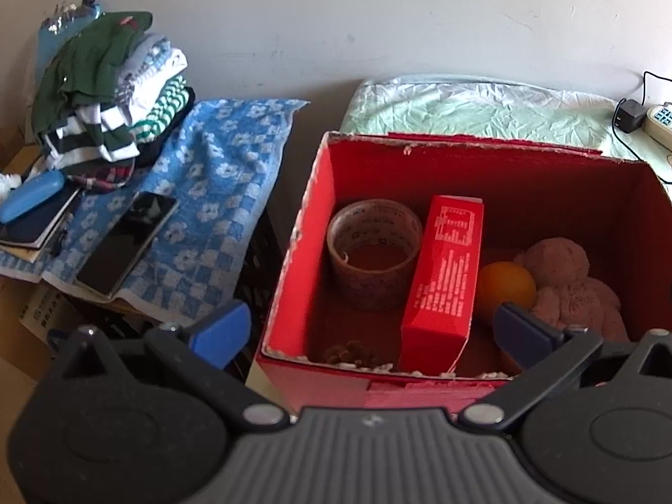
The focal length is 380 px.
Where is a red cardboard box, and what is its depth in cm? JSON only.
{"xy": [438, 315], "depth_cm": 23.1}
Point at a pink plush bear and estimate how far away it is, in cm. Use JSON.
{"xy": [570, 297], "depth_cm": 28.5}
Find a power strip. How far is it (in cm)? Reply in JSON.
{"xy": [668, 124], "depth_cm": 50.7}
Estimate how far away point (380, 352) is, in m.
0.298
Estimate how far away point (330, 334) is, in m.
0.310
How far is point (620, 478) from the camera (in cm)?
3.7
